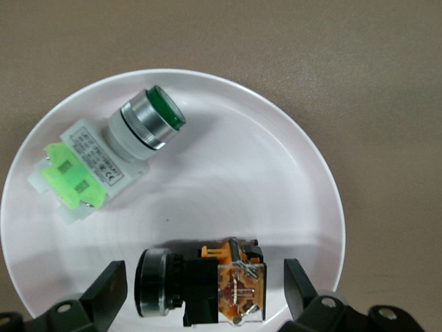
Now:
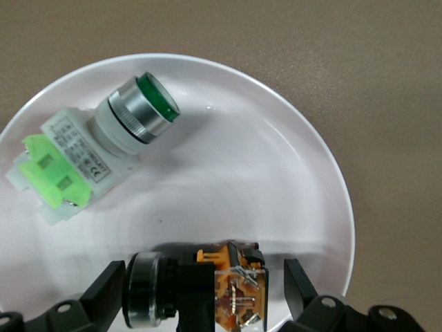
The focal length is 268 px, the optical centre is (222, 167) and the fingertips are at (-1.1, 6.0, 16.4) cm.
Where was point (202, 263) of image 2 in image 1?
[206, 258]
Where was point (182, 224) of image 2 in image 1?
[188, 222]
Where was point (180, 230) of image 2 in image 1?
[186, 228]
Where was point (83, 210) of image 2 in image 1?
[97, 210]
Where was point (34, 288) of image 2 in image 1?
[49, 281]
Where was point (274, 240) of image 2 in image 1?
[272, 236]
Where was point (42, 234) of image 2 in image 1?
[59, 233]
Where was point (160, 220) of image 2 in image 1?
[167, 219]
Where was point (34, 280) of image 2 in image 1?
[49, 275]
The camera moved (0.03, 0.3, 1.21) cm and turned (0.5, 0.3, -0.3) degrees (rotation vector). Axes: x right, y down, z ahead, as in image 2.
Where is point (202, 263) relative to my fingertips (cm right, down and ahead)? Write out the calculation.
Match in image 1: (206, 258)
Lens distortion: small
With the camera's turn undone = (206, 258) rotated by (-0.5, -0.3, 0.3) degrees = (204, 261)
Disparity in x = 204 - 202 = 2 px, too small to triangulate
Depth by eye ≈ 12.9 cm
Right of the camera = (x - centre x) · depth / focal length = (202 - 222) · 12.9 / 268 = -1.0 cm
Down from the camera = (y - centre y) · depth / focal length = (263 - 167) · 12.9 / 268 = 4.6 cm
From the fingertips = (right, down, depth) - fingertips = (-1.0, 4.6, 12.9) - (-1.1, 6.0, 16.4) = (0.1, -1.4, -3.5) cm
Is that point where the fingertips would close? maybe
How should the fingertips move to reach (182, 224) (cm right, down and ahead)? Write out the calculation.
Match in image 1: (188, 222)
Lens distortion: small
With the camera's turn undone = (188, 222) rotated by (-0.5, -0.3, 0.3) degrees = (186, 224)
Disparity in x = 186 - 182 = 4 px, too small to triangulate
Depth by eye ≈ 14.7 cm
Right of the camera = (x - centre x) · depth / focal length = (182 - 222) · 14.7 / 268 = -2.2 cm
Down from the camera = (y - centre y) · depth / focal length = (224 - 167) · 14.7 / 268 = 3.1 cm
From the fingertips = (right, down, depth) - fingertips = (-2.2, 3.1, 14.7) - (-1.1, 6.0, 16.4) = (-1.1, -2.9, -1.7) cm
Is that point where the fingertips would close? no
